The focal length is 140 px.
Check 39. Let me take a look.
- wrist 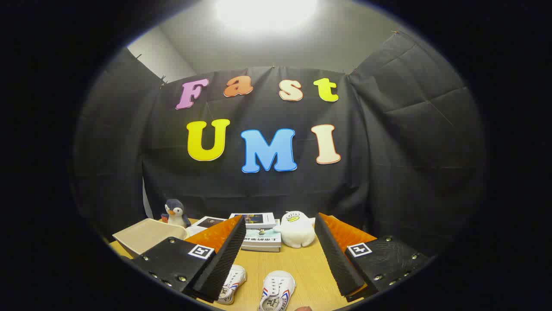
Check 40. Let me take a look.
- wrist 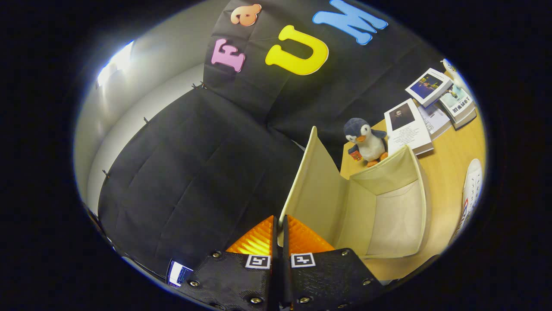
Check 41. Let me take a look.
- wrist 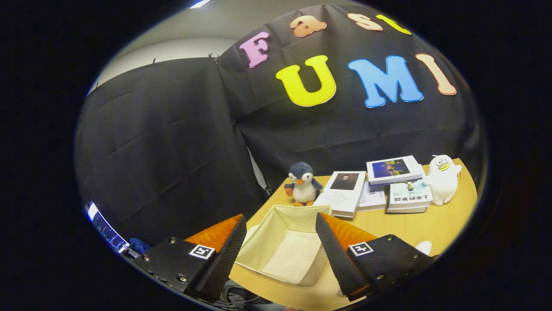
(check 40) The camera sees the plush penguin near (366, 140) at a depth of 44.3 cm.
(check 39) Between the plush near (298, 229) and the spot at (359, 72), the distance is 142.3 cm.
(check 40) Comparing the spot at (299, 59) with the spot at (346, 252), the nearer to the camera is the spot at (346, 252).
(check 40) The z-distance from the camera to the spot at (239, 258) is 6.1 cm.
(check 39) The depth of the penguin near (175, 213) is 49.9 cm.
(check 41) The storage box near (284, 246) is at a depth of 42.3 cm.
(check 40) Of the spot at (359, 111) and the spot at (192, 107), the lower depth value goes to the spot at (359, 111).
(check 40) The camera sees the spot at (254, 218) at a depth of 75.2 cm.
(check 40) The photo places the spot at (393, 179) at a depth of 30.2 cm.
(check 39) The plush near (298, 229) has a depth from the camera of 51.3 cm.
